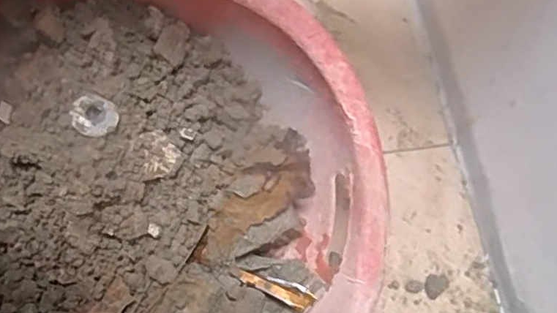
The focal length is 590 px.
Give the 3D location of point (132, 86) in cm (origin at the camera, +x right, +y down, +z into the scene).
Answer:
(-11.9, -5.5, 47.1)

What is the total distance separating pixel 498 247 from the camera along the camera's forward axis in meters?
0.591

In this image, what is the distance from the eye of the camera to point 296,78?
52.6 cm

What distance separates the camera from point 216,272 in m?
0.502

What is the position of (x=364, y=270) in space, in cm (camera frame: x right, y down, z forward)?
(6.9, 9.8, 50.4)

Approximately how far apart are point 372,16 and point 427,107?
0.389 feet

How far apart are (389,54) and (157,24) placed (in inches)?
11.07

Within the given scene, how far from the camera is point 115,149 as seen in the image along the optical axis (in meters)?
0.441

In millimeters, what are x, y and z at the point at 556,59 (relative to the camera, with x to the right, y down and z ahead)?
(202, -68, 501)

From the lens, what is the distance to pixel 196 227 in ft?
1.623

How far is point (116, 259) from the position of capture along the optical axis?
454 millimetres

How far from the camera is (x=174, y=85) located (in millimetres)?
500

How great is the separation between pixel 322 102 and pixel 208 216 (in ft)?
0.439

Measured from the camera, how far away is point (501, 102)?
571 mm

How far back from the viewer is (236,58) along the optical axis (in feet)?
1.796

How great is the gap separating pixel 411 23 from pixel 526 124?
0.677 feet

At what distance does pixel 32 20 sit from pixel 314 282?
0.322 metres

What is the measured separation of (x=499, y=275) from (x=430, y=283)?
66 millimetres
